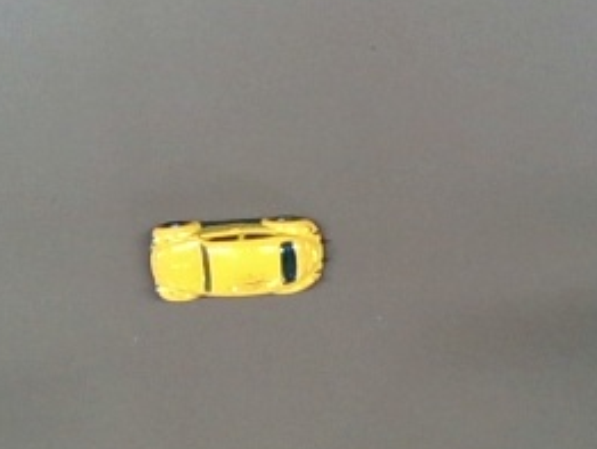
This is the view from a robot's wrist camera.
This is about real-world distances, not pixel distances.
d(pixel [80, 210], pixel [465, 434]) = 287 mm
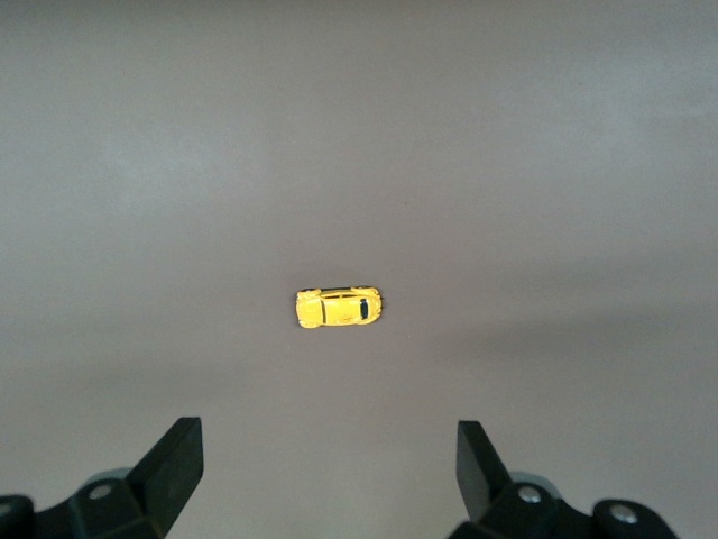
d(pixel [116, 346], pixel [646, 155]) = 712 mm
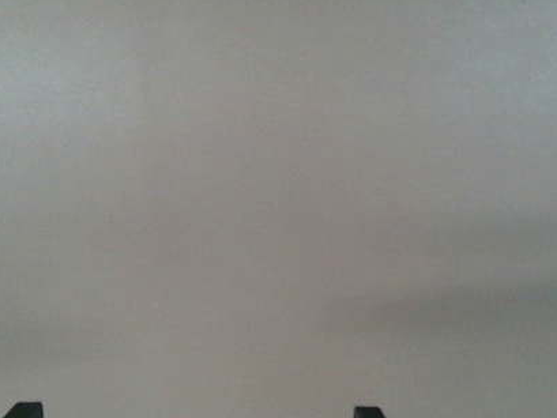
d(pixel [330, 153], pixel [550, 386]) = 350 mm
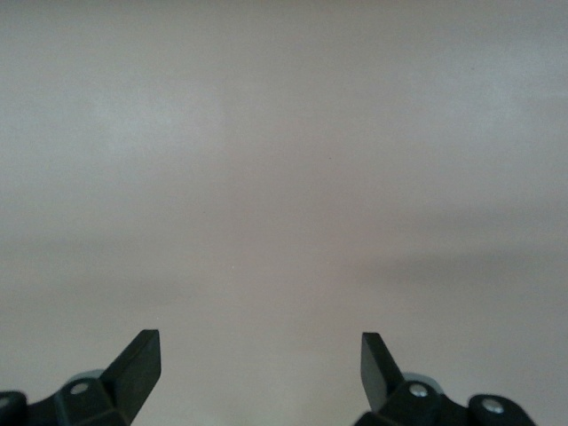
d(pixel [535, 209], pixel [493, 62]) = 232 mm
